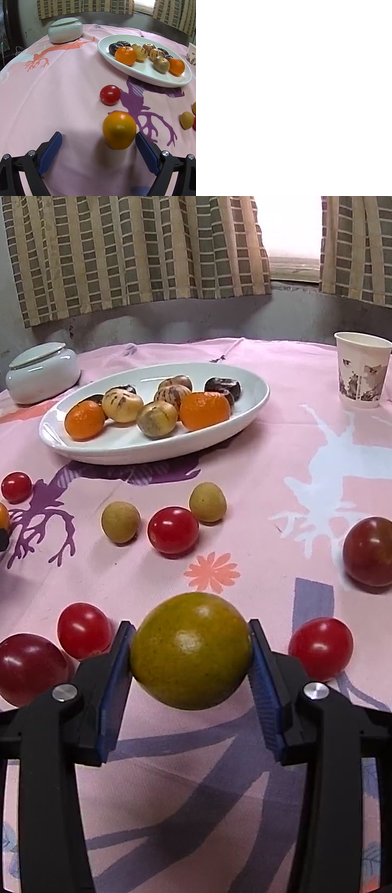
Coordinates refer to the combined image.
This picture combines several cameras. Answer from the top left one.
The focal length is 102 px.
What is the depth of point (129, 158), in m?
0.105
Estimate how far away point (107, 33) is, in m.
0.330
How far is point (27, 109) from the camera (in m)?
0.140
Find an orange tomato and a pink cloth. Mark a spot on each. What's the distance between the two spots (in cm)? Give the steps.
Orange tomato: at (119, 130), depth ≈ 9.5 cm
Pink cloth: at (49, 98), depth ≈ 15.3 cm
Gap in the image plane ≈ 10.7 cm
Depth gap = 15.3 - 9.5 = 5.8 cm
Straight-line distance = √(gap in the image plane² + depth gap²) = √(10.7² + 5.8²) = 12.2 cm
